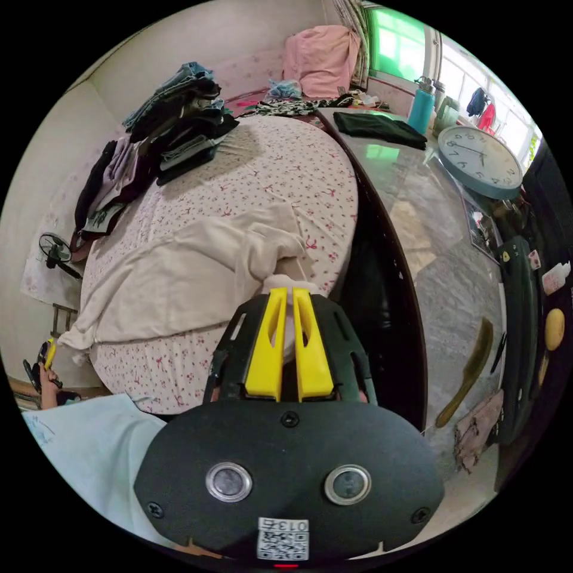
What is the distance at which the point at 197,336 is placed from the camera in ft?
0.805

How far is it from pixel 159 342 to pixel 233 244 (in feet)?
0.781

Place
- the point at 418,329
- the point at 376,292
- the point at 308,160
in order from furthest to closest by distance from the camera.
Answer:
the point at 376,292 → the point at 308,160 → the point at 418,329

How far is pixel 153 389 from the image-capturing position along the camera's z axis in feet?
0.766

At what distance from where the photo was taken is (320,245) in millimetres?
260

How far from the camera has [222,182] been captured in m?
0.348

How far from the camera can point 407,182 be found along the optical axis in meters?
0.248

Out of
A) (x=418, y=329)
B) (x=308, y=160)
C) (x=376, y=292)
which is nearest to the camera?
(x=418, y=329)

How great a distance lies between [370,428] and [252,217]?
12.94 inches

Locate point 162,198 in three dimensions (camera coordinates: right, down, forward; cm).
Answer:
(-39.2, -29.0, 38.9)

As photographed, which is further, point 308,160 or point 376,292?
point 376,292

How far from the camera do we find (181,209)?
34.8 centimetres

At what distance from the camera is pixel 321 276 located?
0.245m

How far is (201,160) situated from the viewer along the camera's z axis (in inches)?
15.25

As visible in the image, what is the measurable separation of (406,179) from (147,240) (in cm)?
63.9

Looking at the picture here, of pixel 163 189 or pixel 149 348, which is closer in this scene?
pixel 149 348

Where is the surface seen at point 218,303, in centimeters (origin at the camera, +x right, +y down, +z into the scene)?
(-11.1, 1.9, 25.4)

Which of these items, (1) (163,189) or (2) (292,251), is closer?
(2) (292,251)

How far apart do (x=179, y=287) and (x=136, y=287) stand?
151 mm

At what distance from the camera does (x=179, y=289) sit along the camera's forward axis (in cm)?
27.5

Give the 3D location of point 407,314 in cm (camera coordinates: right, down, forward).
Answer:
(18.9, 3.7, 22.1)

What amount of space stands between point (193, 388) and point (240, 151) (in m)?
0.605

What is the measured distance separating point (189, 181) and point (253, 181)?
0.232 metres
